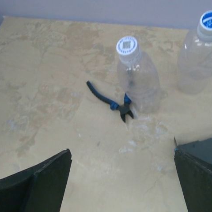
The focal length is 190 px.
<question>Check whether the whitish cap seen at 127,44 sits less than 20cm away from the jaw tips.</question>
<answer>yes</answer>
